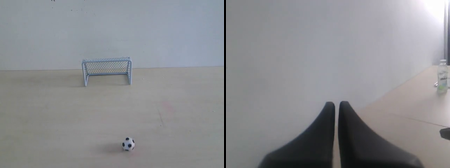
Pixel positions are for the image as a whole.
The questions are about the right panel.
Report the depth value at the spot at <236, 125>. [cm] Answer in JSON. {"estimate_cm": 62.3}
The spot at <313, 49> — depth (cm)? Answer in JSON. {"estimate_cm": 81.9}
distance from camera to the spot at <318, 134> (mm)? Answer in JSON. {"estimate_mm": 74}
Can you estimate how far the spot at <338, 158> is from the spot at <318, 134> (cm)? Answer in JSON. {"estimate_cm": 73.3}
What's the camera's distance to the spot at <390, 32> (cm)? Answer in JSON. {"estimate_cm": 131.5}
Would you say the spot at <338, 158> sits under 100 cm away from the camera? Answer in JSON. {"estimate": true}
